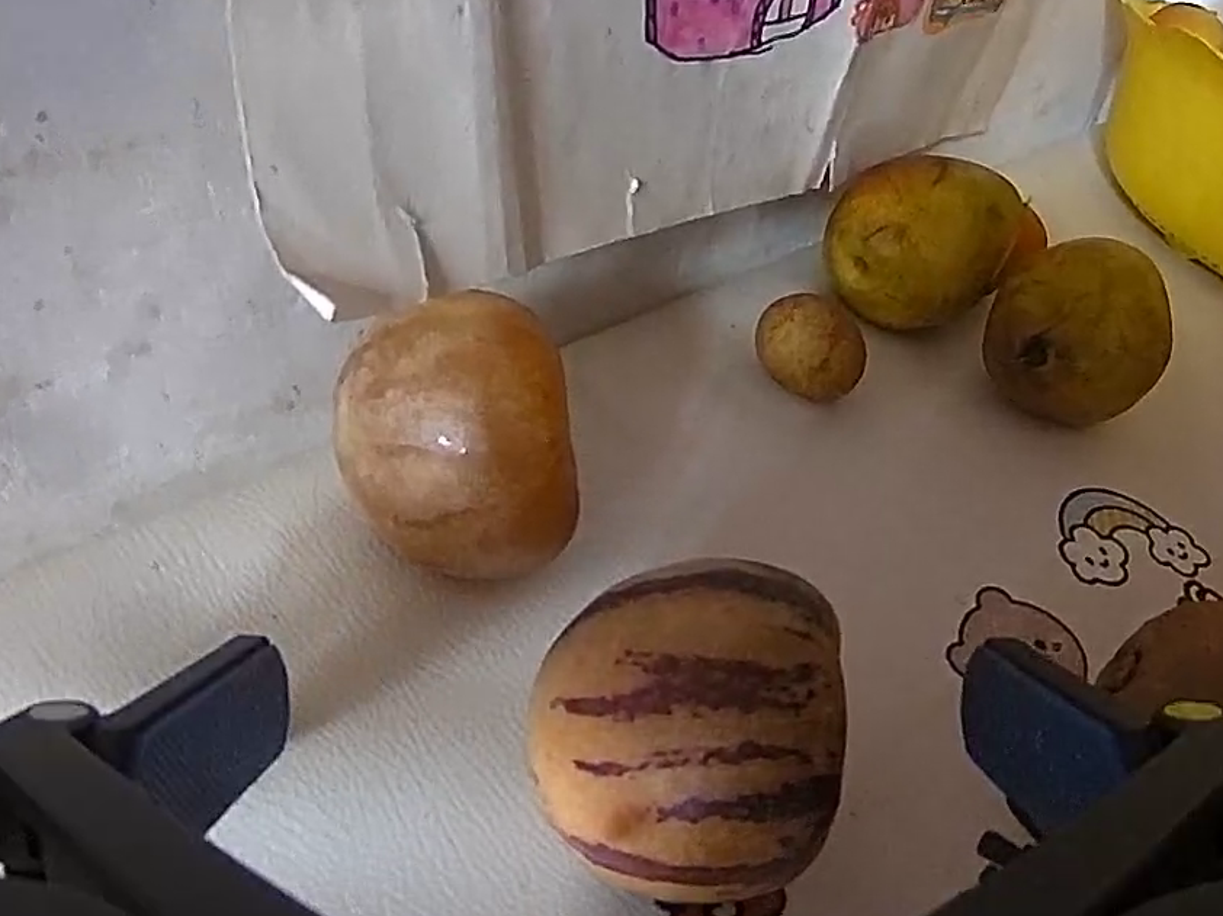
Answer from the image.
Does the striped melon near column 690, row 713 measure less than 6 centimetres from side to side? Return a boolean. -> true
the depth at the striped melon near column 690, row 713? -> roughly 13.1 centimetres
